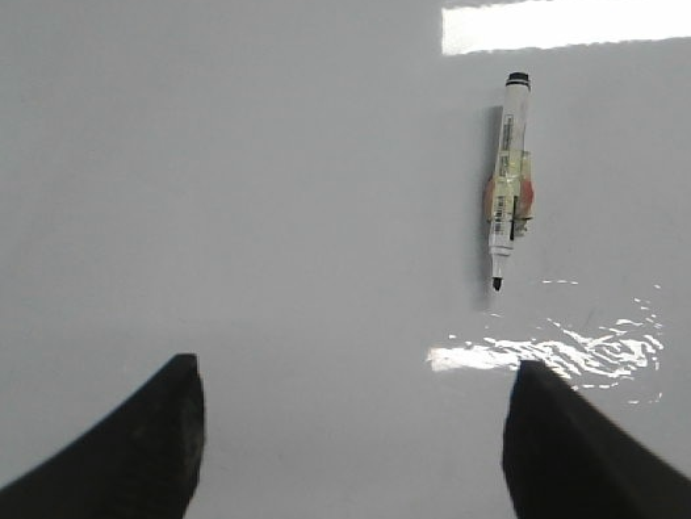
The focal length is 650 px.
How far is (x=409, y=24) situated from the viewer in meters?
0.439

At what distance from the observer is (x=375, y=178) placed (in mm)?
424

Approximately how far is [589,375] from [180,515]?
1.127 feet

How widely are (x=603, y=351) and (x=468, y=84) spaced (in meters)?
0.192

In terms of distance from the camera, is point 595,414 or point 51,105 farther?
point 51,105

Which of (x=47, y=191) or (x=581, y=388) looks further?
(x=47, y=191)

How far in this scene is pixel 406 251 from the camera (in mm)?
416

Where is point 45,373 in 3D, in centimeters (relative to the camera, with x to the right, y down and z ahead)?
(-18.7, 7.0, 41.6)

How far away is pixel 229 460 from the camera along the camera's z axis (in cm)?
40.3

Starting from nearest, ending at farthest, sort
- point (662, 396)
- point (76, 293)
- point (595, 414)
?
point (595, 414) → point (662, 396) → point (76, 293)

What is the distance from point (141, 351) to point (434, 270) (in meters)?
0.191

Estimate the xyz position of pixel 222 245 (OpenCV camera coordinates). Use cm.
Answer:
(-8.0, -1.0, 42.2)

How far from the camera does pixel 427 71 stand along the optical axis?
0.434m

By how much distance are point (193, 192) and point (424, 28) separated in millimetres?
194

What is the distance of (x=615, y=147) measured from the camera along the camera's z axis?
0.419 meters

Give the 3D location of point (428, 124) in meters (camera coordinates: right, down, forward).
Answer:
(0.056, -0.091, 0.428)

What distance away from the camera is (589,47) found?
430 millimetres

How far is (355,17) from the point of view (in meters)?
0.442

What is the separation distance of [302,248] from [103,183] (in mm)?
141

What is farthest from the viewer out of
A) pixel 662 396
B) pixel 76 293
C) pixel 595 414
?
pixel 76 293

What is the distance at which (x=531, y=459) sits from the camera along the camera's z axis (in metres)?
0.103

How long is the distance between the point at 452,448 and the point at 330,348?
0.094 metres
